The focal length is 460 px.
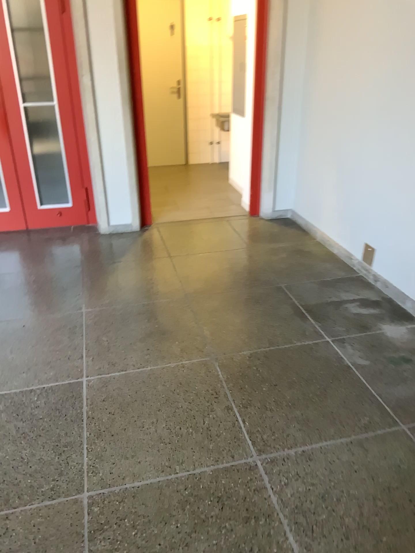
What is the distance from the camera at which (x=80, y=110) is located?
3752mm

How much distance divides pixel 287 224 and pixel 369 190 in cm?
121

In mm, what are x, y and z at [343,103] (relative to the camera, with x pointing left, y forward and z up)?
(-996, 3340, 1213)

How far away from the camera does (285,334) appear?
2652 mm

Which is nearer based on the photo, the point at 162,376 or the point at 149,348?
the point at 162,376

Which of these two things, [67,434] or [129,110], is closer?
[67,434]

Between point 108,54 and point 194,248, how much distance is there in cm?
165

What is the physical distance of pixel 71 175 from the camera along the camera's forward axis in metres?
4.04

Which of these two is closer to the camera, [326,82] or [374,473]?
[374,473]

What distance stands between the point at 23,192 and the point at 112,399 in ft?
8.47

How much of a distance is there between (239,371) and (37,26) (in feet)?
10.3

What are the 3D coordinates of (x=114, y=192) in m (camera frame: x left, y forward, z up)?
(0.81, 4.04, 0.69)

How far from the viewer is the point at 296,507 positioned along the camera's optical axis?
1.66m

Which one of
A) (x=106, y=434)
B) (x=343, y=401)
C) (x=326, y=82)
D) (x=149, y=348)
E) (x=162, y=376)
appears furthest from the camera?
(x=326, y=82)

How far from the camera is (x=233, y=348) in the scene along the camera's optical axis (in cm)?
255

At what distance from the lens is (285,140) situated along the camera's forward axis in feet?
13.9

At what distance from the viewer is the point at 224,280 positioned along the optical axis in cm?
327

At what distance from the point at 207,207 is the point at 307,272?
1676 mm

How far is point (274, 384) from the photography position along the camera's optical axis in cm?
226

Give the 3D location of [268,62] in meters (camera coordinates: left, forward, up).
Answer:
(-0.53, 3.95, 1.79)

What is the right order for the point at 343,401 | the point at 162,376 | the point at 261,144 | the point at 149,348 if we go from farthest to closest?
1. the point at 261,144
2. the point at 149,348
3. the point at 162,376
4. the point at 343,401

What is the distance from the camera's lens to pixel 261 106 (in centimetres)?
407

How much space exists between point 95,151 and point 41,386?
2308 millimetres
